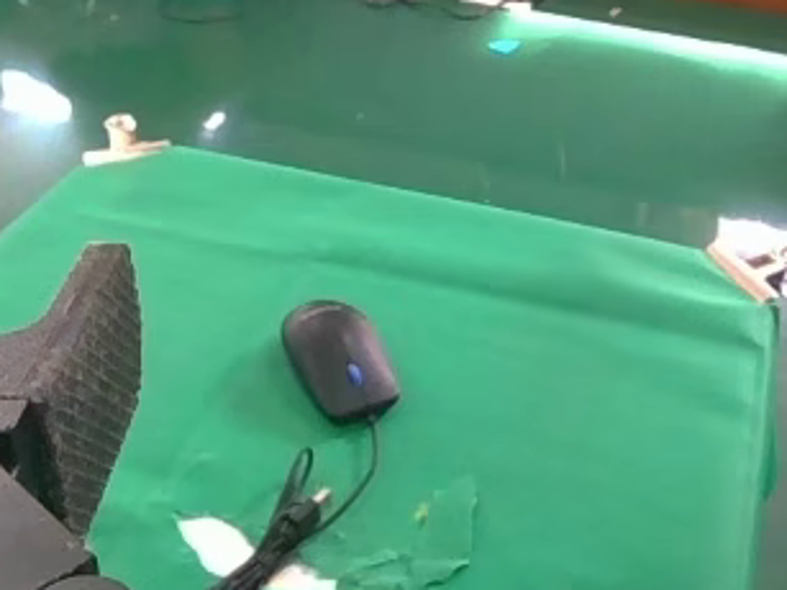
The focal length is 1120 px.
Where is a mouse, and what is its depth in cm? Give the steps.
Pixel: (334, 345)
Opposite edges: (304, 379), (380, 341)
Size in the image = √((380 − 304)² + (379 − 341)²) = 85 px
Physical size ≈ 5.5 cm
Depth = focal length × physical size ÷ size in the image = 1120 × 5.5 ÷ 85 = 72.5 cm
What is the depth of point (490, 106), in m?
2.74
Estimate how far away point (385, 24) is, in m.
3.12
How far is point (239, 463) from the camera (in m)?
0.68
